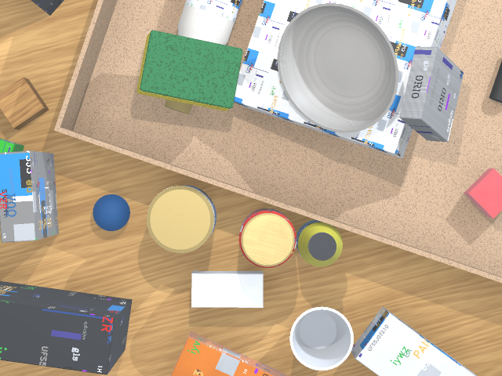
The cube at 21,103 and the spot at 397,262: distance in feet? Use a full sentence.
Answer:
The distance from the cube at 21,103 to the spot at 397,262 is 1.5 feet.
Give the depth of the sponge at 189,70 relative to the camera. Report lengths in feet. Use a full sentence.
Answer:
The distance between the lens and the sponge at 189,70 is 5.4 feet.
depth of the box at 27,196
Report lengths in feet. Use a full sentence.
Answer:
The box at 27,196 is at a depth of 5.1 feet.
